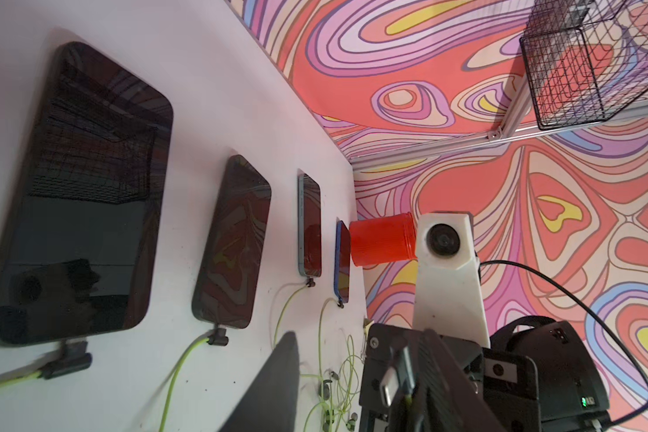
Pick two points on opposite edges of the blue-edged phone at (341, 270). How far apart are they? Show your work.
Real size: about 15.0 cm
Edge pixels: (340, 301), (344, 223)
Apparent size = sqrt((344 - 340)^2 + (301 - 223)^2) = 78 px
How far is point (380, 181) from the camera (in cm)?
90.0
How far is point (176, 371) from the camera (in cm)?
20.1
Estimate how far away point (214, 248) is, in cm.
24.9
